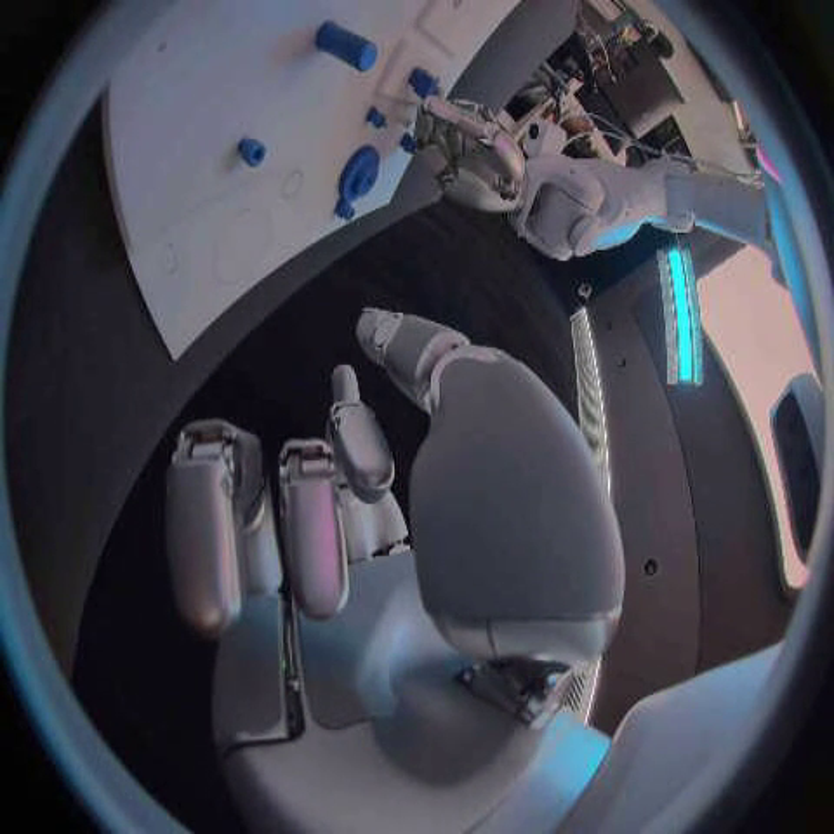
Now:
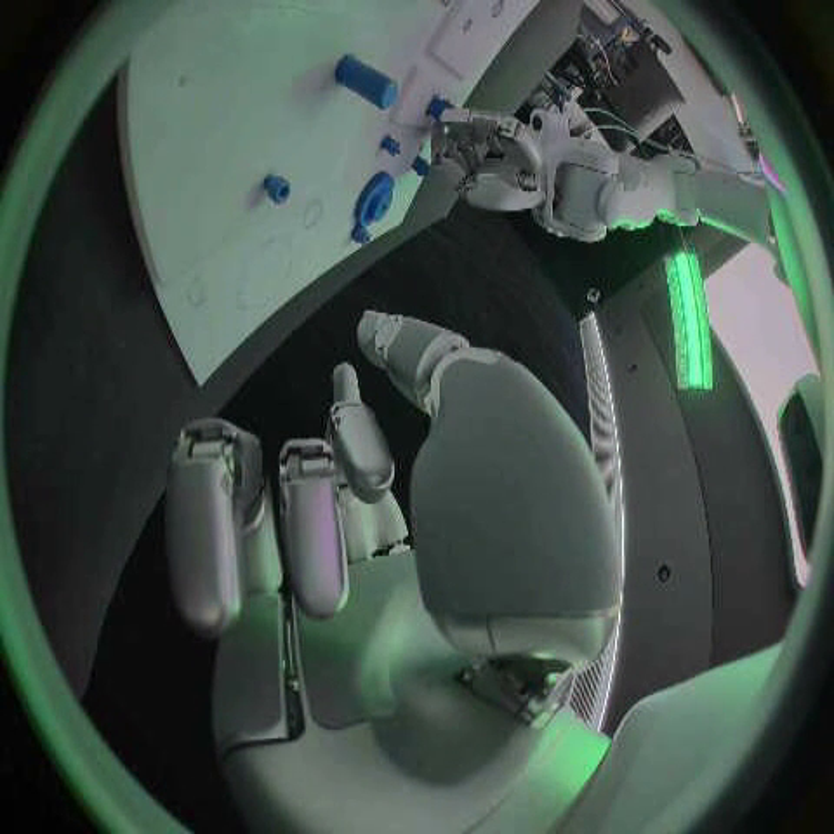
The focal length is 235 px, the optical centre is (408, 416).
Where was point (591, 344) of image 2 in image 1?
[581, 339]
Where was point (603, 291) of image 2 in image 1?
[595, 286]
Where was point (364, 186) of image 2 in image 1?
[347, 159]
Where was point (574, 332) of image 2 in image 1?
[564, 326]
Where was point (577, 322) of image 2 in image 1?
[568, 316]
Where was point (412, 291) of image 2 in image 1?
[401, 276]
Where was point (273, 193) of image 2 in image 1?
[246, 155]
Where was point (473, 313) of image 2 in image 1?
[462, 301]
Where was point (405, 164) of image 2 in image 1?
[392, 139]
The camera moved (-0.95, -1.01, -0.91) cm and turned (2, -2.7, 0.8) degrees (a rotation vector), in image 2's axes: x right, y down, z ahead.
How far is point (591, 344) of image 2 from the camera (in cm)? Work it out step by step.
In image 1: (581, 339)
Lens distortion: too large to triangulate
Depth by eye ≈ 204.7 cm
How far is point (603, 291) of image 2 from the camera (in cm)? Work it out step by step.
In image 1: (595, 286)
Lens distortion: too large to triangulate
Depth by eye ≈ 209.8 cm
